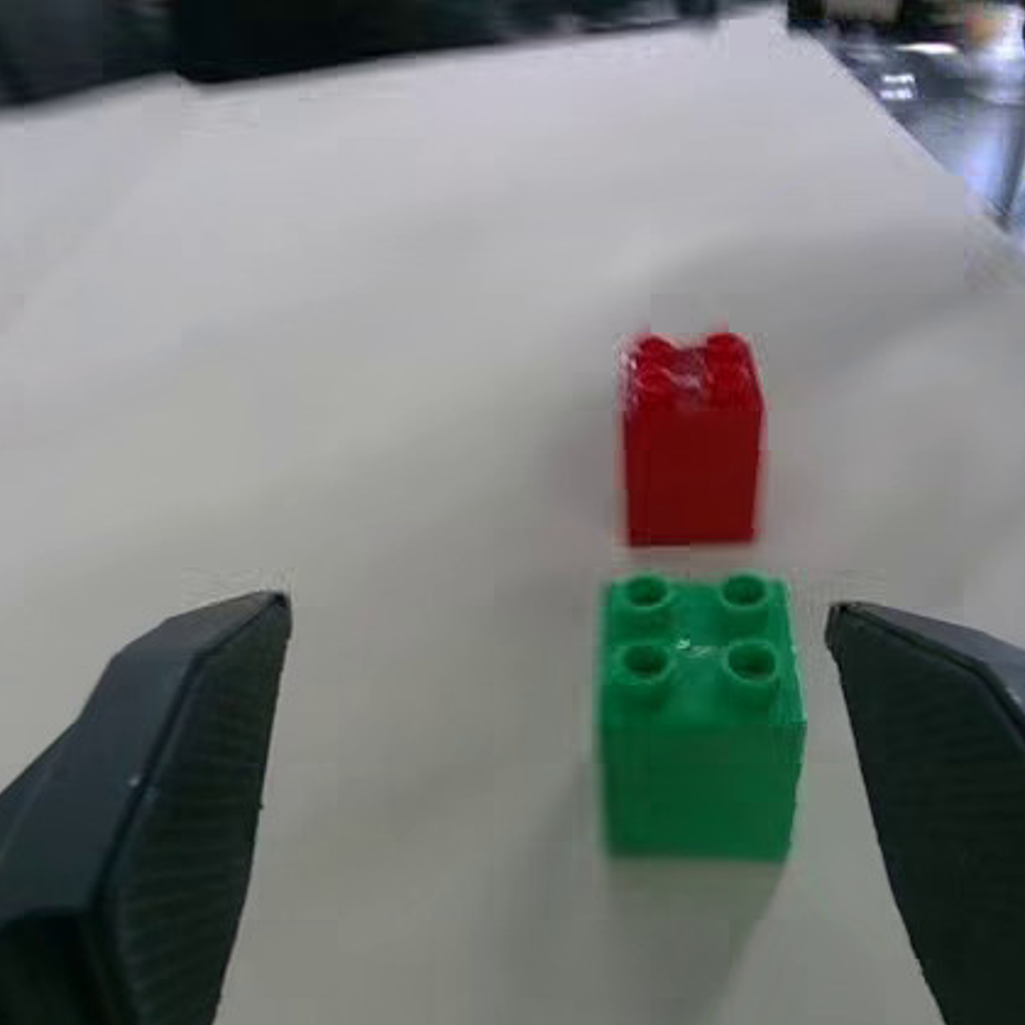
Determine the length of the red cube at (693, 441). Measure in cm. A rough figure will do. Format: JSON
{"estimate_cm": 5}
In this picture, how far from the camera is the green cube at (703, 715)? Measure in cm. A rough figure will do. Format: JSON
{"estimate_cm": 15}
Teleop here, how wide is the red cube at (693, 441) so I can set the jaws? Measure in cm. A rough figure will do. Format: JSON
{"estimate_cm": 3}
